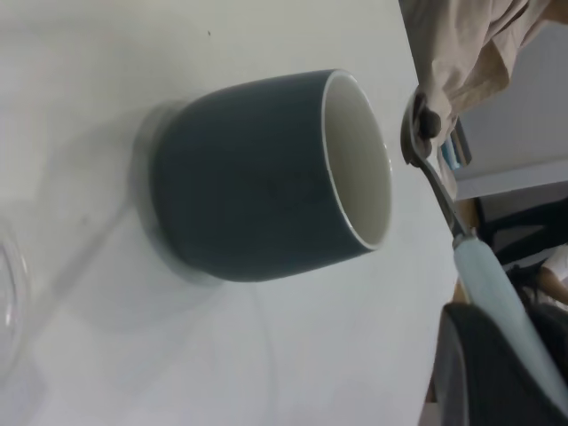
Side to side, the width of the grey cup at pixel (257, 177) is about 11.3 cm.
